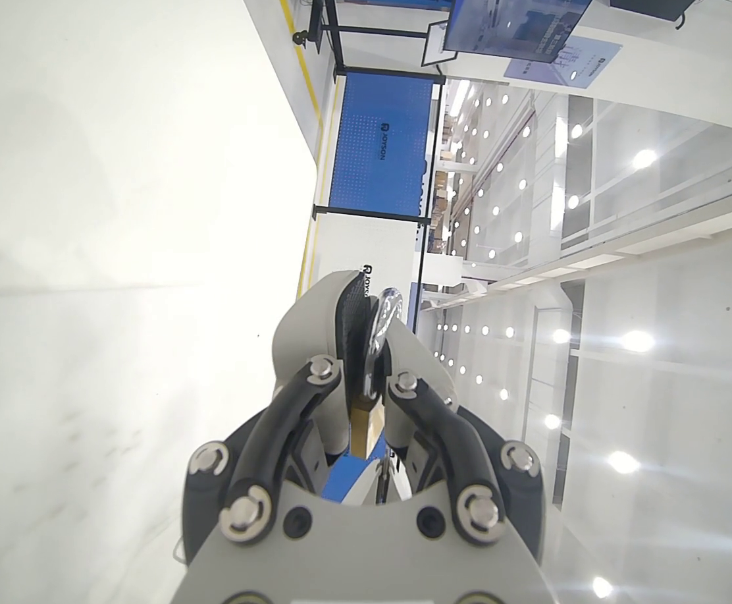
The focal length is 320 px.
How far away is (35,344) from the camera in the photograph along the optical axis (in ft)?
0.47

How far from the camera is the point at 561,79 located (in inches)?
116.91

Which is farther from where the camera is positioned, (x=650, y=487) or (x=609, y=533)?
(x=609, y=533)

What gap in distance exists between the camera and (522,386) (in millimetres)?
6282

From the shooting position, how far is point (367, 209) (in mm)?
3153

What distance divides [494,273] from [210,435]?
708.7 cm

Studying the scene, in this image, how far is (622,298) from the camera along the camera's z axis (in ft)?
15.40

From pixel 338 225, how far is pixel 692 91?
3.73m

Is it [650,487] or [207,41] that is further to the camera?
[650,487]

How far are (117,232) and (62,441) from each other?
0.12m

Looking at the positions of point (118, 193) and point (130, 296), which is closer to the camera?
point (118, 193)

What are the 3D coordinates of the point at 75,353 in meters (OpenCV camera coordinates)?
(-0.159, 0.028, 0.167)

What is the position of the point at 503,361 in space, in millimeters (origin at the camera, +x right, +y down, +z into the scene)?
(3034, 1324, 6852)

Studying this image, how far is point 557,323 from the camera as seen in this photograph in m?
5.74

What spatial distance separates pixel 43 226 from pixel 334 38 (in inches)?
144.26

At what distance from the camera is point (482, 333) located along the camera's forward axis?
758.9cm

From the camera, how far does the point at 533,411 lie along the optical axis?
6066 mm

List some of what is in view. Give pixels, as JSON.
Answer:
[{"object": "brass lock", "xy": [364, 427]}]
